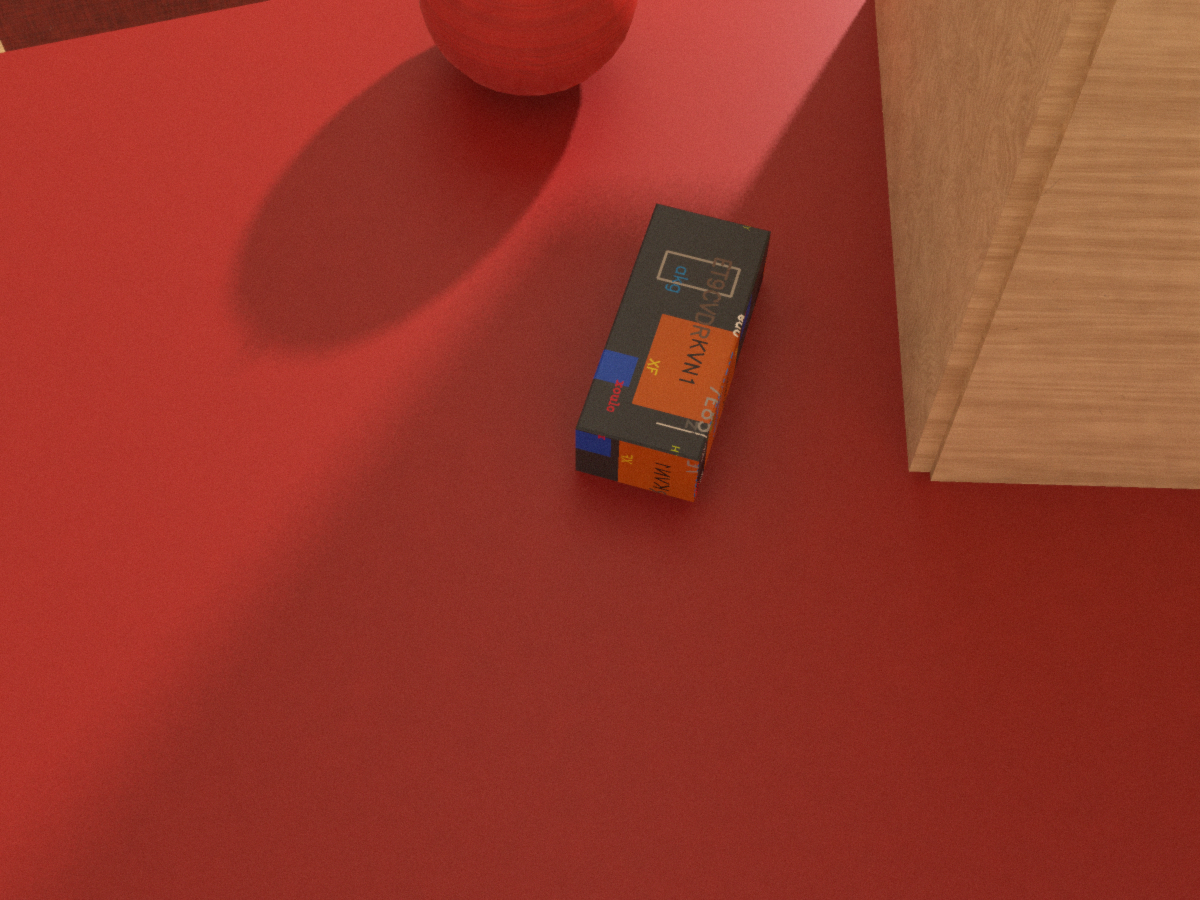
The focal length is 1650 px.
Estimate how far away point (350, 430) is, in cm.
57.3
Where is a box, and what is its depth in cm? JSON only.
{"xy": [672, 353], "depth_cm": 55.4}
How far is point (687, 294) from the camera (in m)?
0.566
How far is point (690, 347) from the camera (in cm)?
55.6
